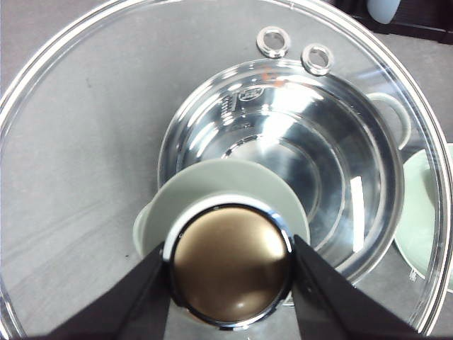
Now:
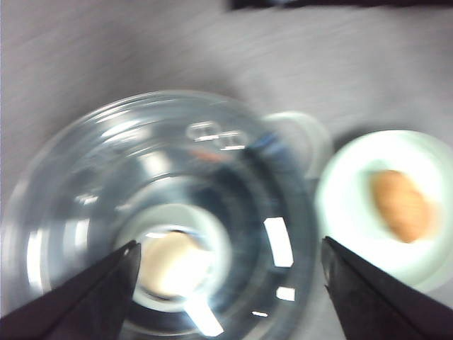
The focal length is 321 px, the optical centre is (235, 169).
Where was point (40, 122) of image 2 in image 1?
[175, 80]
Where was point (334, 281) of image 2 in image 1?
on the gripper
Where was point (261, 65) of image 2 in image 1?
[357, 69]
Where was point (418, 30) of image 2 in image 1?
out of view
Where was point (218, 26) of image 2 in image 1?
[326, 33]
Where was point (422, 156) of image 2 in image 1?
out of view
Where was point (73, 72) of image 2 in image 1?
[207, 49]
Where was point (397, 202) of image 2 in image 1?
out of view
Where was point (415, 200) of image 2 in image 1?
out of view
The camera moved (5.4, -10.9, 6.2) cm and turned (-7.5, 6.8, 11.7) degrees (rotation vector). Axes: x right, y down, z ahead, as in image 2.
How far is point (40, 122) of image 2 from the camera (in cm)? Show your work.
Match in image 1: (175, 80)
Lens distortion: small
With the camera's turn undone = (175, 80) rotated by (7.5, -6.8, -11.7) degrees = (108, 49)
Disparity in y = 49 - 122 = -73 px
Pixels from centre = 49 - 169 = -120 px
Depth = (focal length · move down - pixels from centre · move ahead) / disparity = (321 · (-10.9) - (-120) · 6.2) / (-73) = (-3498.9 - (-744)) / (-73) = -2754.9 / (-73) = 37.7 cm
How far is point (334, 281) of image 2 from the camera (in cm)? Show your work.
Match in image 1: it moves with the camera, so can't triangulate
Depth ≈ 11.2 cm
